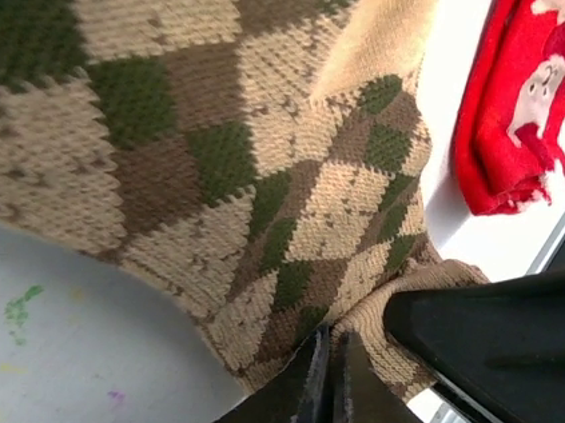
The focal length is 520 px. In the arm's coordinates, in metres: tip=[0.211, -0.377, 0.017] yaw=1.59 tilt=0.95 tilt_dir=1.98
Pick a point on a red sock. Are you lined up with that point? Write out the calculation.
Red sock: pixel (560, 4)
Going straight down, the gripper lands at: (336, 340)
Error right in the image ≈ 0.106 m
Error up in the image ≈ 0.080 m
Image right, in the arm's axes = (cos(yaw), sin(yaw)) = (cos(1.59), sin(1.59)) = (-0.019, 1.000)
Image up, in the arm's axes = (-sin(yaw), cos(yaw)) = (-1.000, -0.019)
Move = error right * image right + error up * image up = 0.106 * (-0.019, 1.000) + 0.080 * (-1.000, -0.019) = (-0.082, 0.104) m
Goal = tip + move = (0.211, -0.377) + (-0.082, 0.104) = (0.129, -0.273) m
Distance to move = sqrt((-0.082)^2 + 0.104^2) = 0.132 m
Lined up (within 0.02 m)? 0.132 >= 0.02, so no
